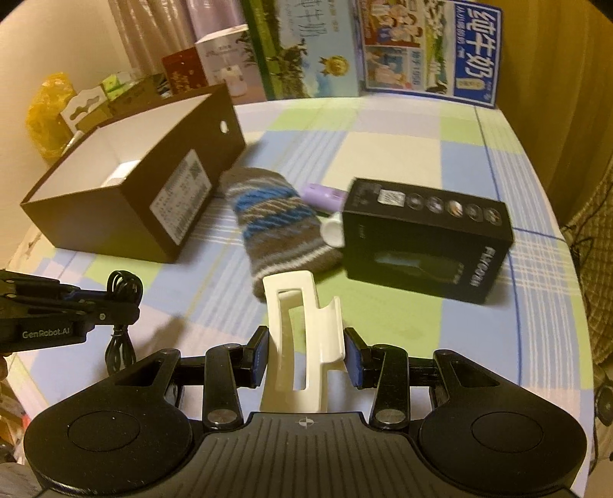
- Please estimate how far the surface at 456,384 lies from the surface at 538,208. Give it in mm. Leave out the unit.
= 335
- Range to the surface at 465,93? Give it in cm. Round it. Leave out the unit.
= 43
